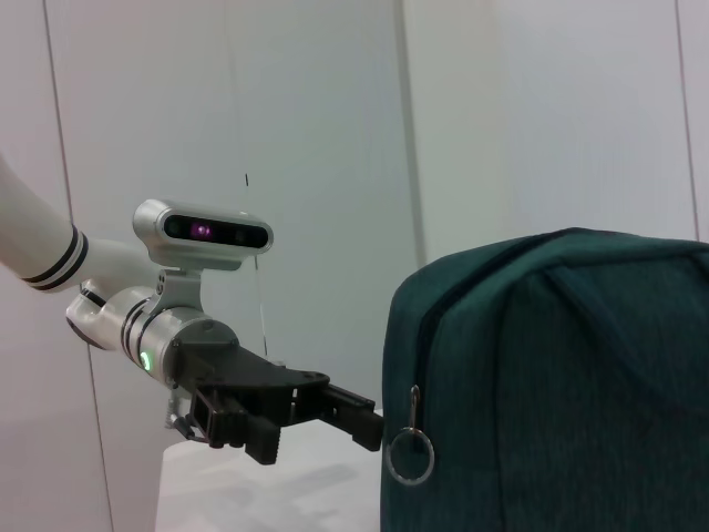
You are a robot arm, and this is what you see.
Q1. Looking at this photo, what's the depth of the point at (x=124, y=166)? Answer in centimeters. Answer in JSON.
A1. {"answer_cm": 136.7}

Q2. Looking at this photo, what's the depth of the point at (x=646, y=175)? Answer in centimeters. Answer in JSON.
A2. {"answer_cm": 74.7}

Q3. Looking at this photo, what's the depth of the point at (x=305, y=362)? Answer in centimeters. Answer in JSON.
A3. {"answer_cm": 144.5}

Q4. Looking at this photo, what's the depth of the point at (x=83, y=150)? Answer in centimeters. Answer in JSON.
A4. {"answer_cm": 135.6}

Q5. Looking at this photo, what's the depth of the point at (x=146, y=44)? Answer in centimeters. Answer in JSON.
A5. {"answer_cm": 134.1}

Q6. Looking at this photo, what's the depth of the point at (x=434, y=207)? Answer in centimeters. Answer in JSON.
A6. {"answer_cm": 129.8}

